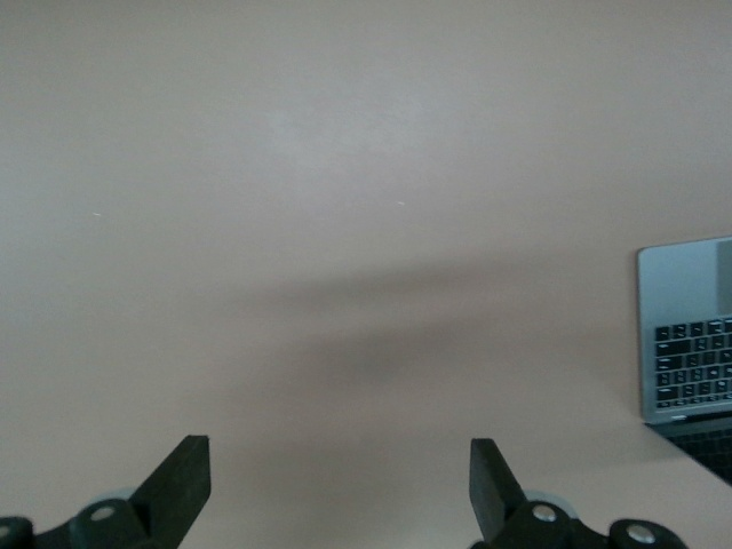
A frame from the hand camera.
- Where along the depth axis is pixel column 392, row 327, counting from the camera in centimetres?
= 49.9
- Next, the distance between pixel column 663, row 387 and pixel column 440, row 215. In centimetres, please.
= 33.0
- Roughly how far is pixel column 392, row 327 from pixel column 604, row 326 in the actual scene in centimetres?
= 24.0
- Tell me how far it is between pixel column 283, row 459 and pixel column 541, row 430. In centimetres, please.
= 30.9
- Camera-to-pixel column 500, row 221 range in centimetres?
= 47.8
- Give me the range from the camera to pixel column 440, row 215. In centimetres, please.
= 47.7
